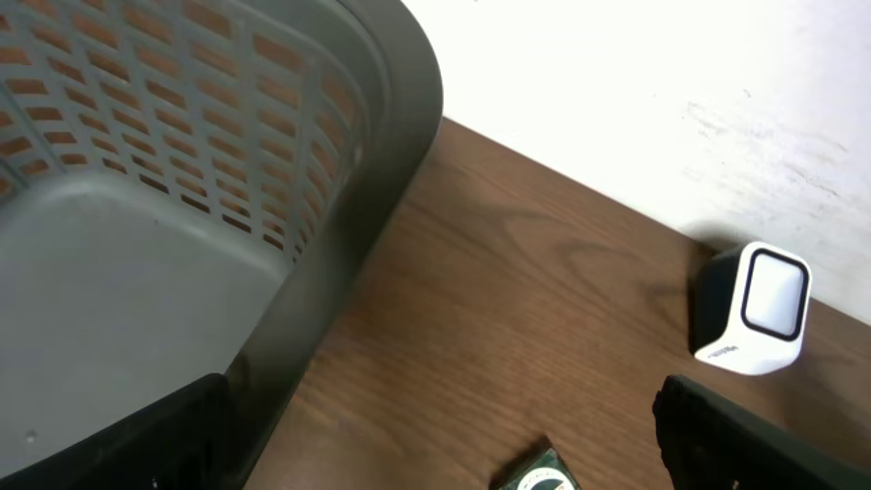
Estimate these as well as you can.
Camera-to-grey basket range? Answer in centimetres.
Answer:
About 25.3 cm
What is the longest measurement of the white barcode scanner? Answer in centimetres.
Answer:
About 14.0 cm
At what distance from the camera does the white barcode scanner appear? Answer in centimetres.
Answer:
About 44.1 cm
